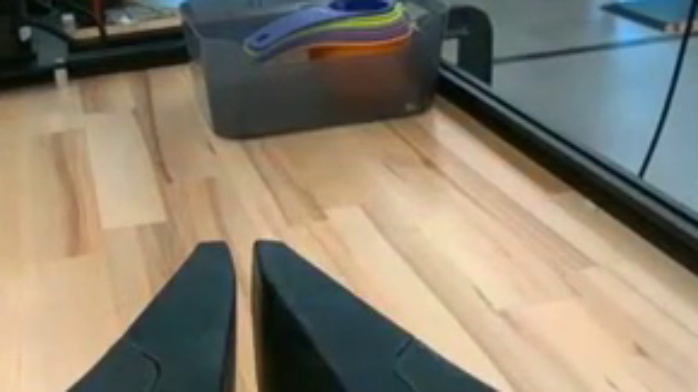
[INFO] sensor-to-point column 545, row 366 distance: 38 cm
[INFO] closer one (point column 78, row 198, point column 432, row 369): Point column 432, row 369
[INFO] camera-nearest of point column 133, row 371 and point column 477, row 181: Point column 133, row 371
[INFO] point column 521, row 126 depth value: 59 cm
